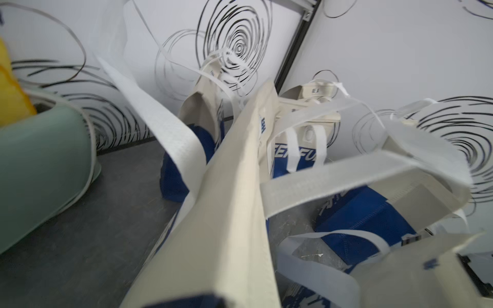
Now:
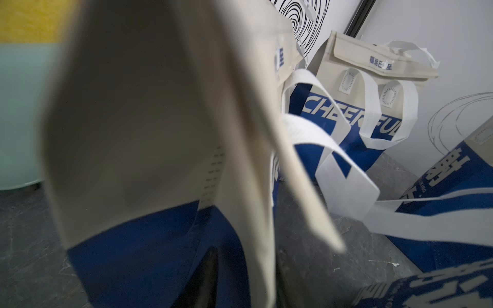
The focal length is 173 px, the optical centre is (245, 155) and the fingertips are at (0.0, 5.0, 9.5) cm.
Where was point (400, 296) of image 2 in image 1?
[300, 297]
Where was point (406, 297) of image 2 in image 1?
[302, 299]
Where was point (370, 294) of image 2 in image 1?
[291, 292]
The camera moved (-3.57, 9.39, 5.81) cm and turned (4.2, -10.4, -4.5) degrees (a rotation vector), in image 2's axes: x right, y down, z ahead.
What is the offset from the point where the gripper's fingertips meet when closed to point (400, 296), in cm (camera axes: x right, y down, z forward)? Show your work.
In image 1: (300, 297)
Lens distortion: small
Corrected for the turn = (300, 297) rotated by (-4.2, 10.4, 4.5) degrees = (329, 338)
Parallax in x = 329 - 400 = -71 px
Pixels from centre = 329 - 245 = 84 px
Depth = (focal length · move right - pixels from centre · move ahead) / parallax = (173 · (-3.57) - 84 · 5.81) / (-71) = (-617.61 - 488.04) / (-71) = -1105.65 / (-71) = 15.6 cm
Right of the camera ≈ 14.1 cm
Down from the camera ≈ 12.0 cm
Offset = (right, down, depth) - fingertips = (14.1, 12.0, 15.6) - (0.0, 5.0, 9.5) = (14.1, 7.0, 6.1) cm
Between the fingers? no
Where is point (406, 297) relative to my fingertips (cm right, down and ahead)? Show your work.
In image 1: (302, 299)
Lens distortion: small
Corrected for the turn = (302, 299) rotated by (-4.2, 10.4, 4.5) degrees = (331, 341)
Parallax in x = 331 - 406 = -75 px
Pixels from centre = 331 - 245 = 86 px
Depth = (focal length · move right - pixels from centre · move ahead) / parallax = (173 · (-3.57) - 86 · 5.81) / (-75) = (-617.61 - 499.66) / (-75) = -1117.27 / (-75) = 14.9 cm
Right of the camera ≈ 14.1 cm
Down from the camera ≈ 11.5 cm
Offset = (right, down, depth) - fingertips = (14.1, 11.5, 14.9) - (0.0, 5.0, 9.5) = (14.1, 6.5, 5.4) cm
Between the fingers? no
